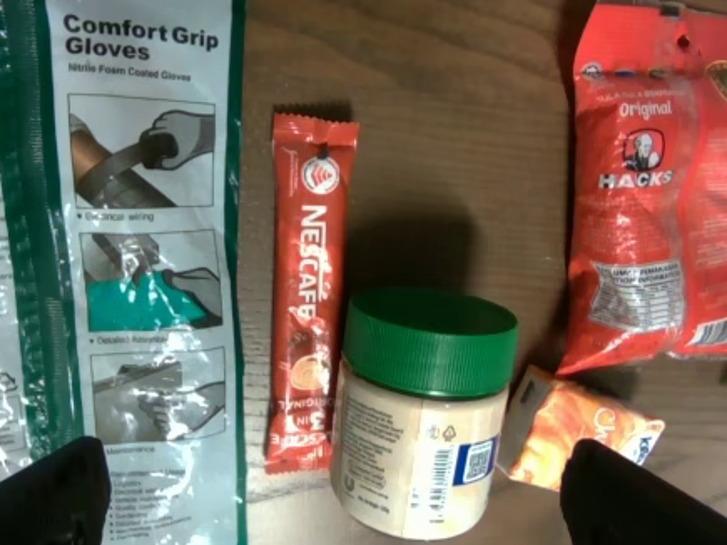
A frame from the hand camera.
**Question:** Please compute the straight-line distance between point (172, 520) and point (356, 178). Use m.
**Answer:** Estimated: 0.165 m.

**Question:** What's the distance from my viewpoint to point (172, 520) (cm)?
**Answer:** 22.6 cm, roughly.

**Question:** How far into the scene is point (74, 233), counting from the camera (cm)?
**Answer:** Looks like 18.6 cm.

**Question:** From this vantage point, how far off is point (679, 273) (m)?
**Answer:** That's 0.241 m.

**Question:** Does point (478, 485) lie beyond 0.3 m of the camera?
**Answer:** No

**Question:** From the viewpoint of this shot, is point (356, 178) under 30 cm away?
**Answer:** Yes

